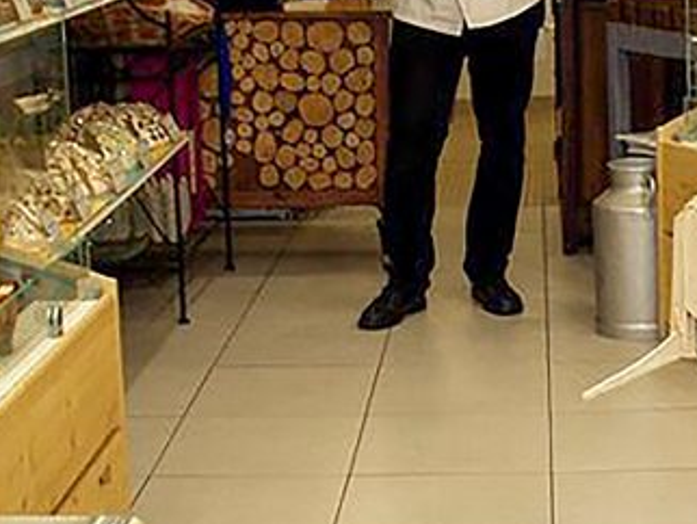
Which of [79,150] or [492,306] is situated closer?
[79,150]

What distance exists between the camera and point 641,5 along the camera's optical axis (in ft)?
22.1

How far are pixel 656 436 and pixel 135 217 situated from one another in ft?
8.25

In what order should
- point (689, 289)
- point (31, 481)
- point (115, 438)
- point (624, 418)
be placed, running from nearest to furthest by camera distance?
point (689, 289)
point (31, 481)
point (115, 438)
point (624, 418)

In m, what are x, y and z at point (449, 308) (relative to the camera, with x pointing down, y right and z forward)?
(0.15, 0.32, 6.42)

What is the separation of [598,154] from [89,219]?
8.46 ft

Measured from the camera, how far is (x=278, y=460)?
4.89 metres

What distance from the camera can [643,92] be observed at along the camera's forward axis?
7.05 meters

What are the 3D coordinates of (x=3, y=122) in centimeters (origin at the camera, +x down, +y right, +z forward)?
(-31, -77, 457)

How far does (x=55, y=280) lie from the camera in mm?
3775

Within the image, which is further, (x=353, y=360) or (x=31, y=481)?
(x=353, y=360)

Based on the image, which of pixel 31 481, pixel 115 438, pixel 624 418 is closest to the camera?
pixel 31 481

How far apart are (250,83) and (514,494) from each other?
2.79 m

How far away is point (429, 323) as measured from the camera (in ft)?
20.4

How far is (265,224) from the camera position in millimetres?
7958

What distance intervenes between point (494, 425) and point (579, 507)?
716 millimetres

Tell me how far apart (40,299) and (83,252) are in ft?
5.55

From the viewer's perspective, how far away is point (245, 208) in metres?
7.12

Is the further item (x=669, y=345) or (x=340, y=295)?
(x=340, y=295)

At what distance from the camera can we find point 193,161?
23.1 ft

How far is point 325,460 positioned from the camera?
4872 millimetres

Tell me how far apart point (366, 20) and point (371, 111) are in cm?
32

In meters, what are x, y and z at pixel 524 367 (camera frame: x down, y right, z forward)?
(0.30, 0.50, 5.66)
